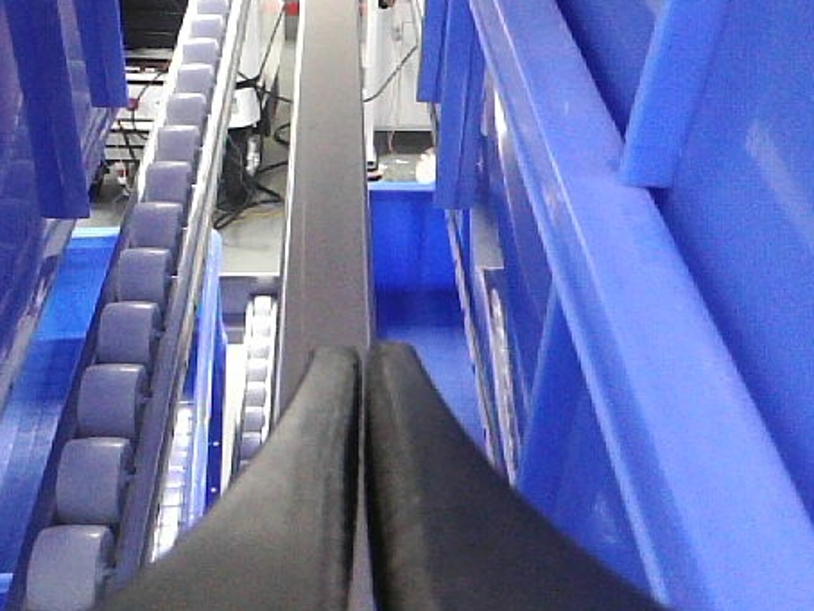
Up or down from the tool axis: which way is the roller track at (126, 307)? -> It's down in the gripper's frame.
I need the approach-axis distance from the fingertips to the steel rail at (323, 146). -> 33.3 cm ahead.
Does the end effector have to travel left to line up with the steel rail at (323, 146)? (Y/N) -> Y
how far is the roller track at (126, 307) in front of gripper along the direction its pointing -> Something like 23.6 cm.
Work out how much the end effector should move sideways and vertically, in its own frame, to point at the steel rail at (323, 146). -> Go 1.4 cm to the left and 7.3 cm down.
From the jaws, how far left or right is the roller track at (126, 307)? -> I'd say 9.6 cm to the left.
